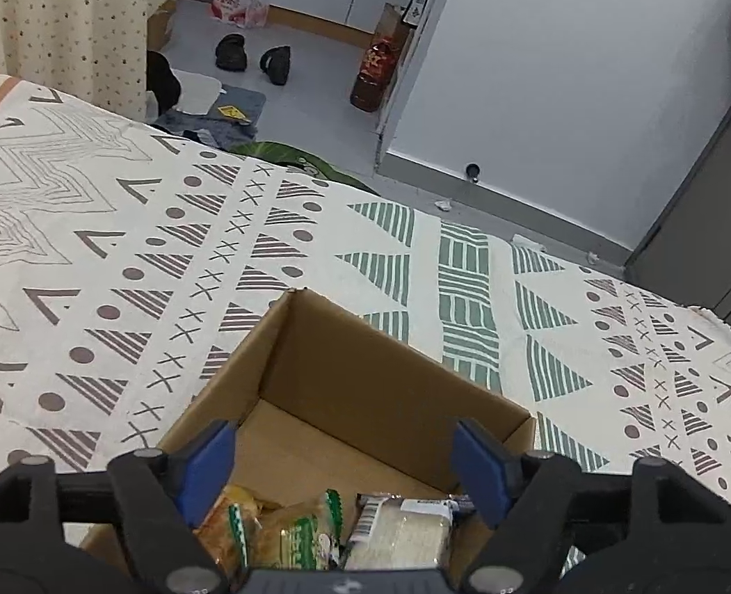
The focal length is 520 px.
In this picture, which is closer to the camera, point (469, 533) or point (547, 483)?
point (547, 483)

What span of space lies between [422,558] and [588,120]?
144.0 cm

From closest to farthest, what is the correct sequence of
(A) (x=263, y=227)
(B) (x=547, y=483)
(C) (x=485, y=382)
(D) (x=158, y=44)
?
(B) (x=547, y=483)
(C) (x=485, y=382)
(A) (x=263, y=227)
(D) (x=158, y=44)

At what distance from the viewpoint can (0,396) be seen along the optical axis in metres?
0.264

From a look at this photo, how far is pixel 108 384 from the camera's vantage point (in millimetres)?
305

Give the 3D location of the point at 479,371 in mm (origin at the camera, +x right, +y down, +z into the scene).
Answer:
(95, 62, 420)

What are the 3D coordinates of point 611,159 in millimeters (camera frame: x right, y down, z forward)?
(759, -422, 1427)

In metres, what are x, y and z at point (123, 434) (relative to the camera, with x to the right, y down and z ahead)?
(-0.147, 0.083, 0.283)

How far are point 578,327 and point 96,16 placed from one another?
0.792 metres

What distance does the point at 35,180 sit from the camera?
420 millimetres

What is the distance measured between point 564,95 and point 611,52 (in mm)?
196

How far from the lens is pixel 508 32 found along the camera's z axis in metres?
1.227

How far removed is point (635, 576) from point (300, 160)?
4.843 ft

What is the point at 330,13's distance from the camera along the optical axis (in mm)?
2320

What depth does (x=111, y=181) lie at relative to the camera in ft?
1.484

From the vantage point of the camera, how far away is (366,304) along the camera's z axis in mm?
440

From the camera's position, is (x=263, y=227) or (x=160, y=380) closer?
(x=160, y=380)

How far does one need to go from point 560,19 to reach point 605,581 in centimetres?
145.3

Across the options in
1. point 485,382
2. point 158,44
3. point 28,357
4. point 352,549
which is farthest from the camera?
point 158,44

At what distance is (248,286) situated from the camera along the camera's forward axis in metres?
0.412

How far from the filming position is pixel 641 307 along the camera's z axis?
56.8 cm

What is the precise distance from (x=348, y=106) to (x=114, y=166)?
147.4 cm

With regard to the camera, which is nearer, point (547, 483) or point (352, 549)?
point (547, 483)
